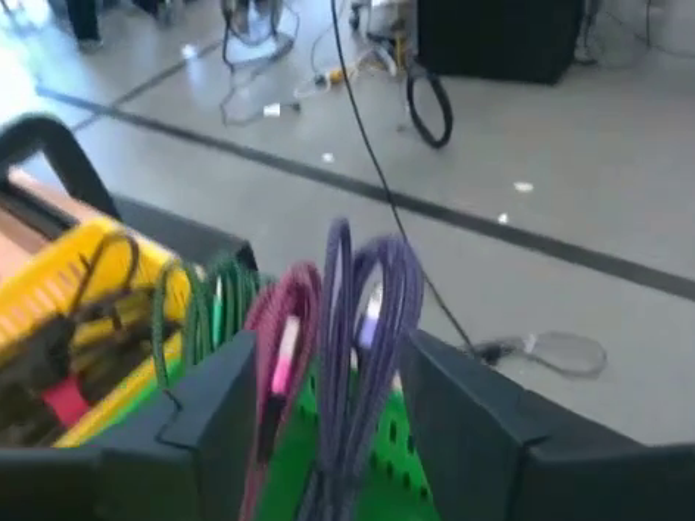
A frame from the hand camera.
Operator: How far do I shift left or right to line up with the green basket near (401,479)?
(1) left 32 mm
(2) right 32 mm
Robot: (2)
Operator: How far must the end effector move forward until its tips are level with the green basket near (401,479)?
(1) 44 mm
(2) 63 mm
Robot: (1)
